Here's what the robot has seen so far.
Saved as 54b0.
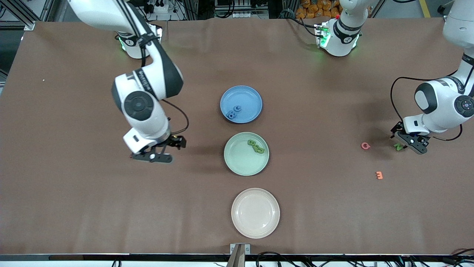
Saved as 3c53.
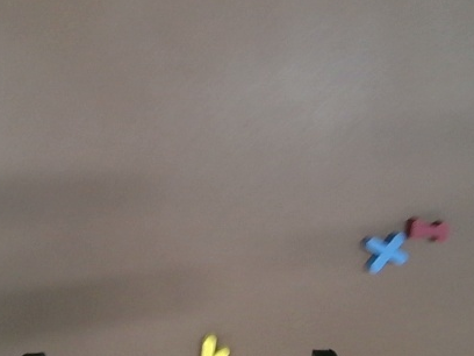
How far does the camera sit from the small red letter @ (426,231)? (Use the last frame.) approximately 38.0 cm
